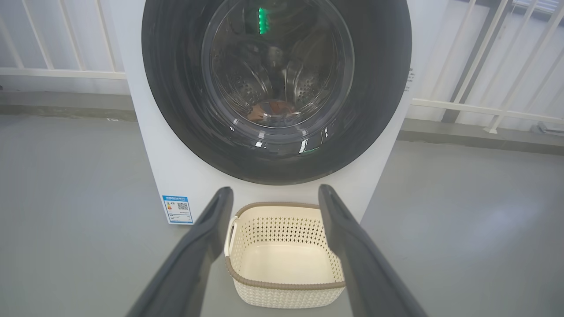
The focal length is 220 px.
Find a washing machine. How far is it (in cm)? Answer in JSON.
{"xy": [273, 80], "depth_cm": 45.1}
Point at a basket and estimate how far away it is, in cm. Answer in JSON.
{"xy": [283, 263], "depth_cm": 56.3}
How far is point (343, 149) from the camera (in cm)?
45.6
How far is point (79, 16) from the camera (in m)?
0.928
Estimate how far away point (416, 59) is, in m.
0.407
